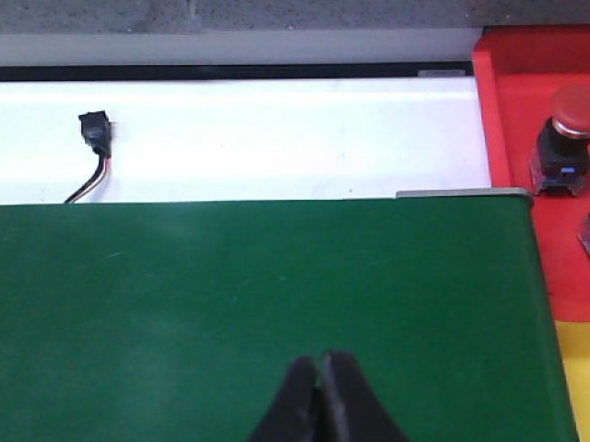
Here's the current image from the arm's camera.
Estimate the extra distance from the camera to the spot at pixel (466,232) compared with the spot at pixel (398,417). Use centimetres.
about 5.2cm
